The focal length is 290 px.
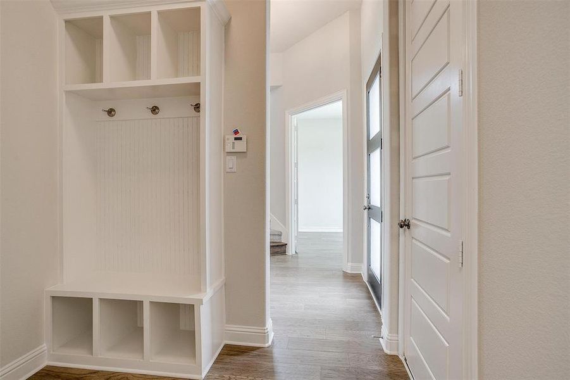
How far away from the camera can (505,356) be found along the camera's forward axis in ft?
2.91

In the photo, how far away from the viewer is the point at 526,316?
84 cm

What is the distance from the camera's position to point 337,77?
12.1 feet

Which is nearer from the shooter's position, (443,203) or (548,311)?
(548,311)

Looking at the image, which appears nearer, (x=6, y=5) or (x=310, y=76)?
(x=6, y=5)

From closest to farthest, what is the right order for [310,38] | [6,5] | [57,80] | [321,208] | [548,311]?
[548,311] < [6,5] < [57,80] < [310,38] < [321,208]

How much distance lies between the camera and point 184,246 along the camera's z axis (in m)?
2.00

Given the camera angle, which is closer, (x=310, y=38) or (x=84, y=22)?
(x=84, y=22)

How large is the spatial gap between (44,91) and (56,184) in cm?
57

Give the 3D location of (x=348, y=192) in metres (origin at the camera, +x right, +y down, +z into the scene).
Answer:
(0.79, 0.03, 3.58)

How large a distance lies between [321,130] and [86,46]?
5.58m

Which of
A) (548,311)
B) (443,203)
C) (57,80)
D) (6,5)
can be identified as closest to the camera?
(548,311)

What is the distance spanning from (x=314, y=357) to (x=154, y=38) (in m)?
2.18

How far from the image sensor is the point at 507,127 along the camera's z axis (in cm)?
88

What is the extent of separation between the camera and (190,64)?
6.56ft

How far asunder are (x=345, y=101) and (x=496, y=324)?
3088 mm

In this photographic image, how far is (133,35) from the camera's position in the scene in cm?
202

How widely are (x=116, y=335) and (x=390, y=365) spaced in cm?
173

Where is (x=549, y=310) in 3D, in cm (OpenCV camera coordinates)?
(74, 33, 80)

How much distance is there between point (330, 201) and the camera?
7094mm

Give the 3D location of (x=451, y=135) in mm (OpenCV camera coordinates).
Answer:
(658, -216, 1131)

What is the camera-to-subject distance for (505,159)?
0.89 meters

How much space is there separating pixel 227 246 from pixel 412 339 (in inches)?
49.6
